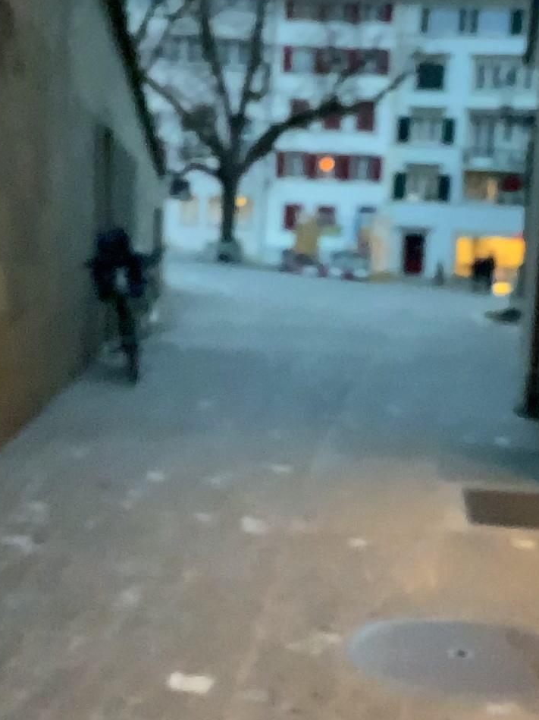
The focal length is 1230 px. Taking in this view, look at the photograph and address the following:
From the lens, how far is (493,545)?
4.87 meters

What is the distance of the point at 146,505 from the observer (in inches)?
198

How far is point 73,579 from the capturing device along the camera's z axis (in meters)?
4.16

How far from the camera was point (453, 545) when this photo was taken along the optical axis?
484cm

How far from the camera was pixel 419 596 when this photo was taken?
425 cm

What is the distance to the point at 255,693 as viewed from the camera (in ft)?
10.9
